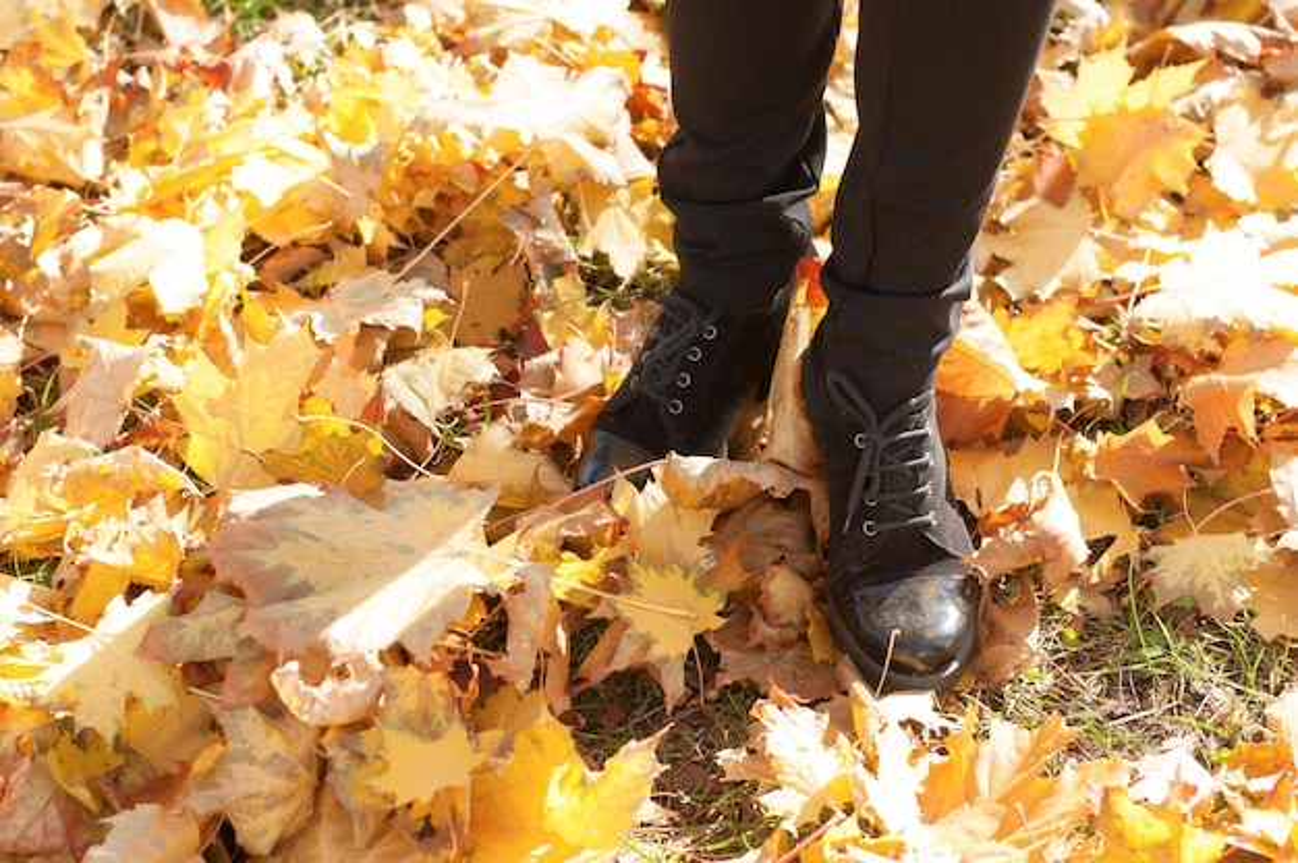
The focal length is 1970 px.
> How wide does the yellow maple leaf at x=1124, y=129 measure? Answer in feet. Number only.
0.4
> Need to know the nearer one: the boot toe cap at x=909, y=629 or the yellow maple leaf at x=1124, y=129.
boot toe cap
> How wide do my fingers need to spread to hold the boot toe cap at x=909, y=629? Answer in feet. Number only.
0.3
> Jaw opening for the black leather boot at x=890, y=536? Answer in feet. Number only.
0.3
